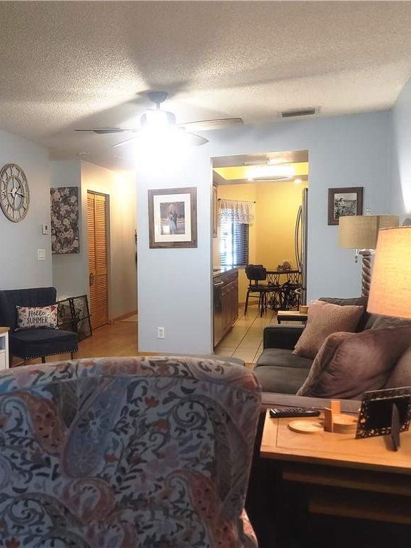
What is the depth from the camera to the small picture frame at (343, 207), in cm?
505.0
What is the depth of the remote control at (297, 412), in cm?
187.2
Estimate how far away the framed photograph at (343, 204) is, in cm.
505.0
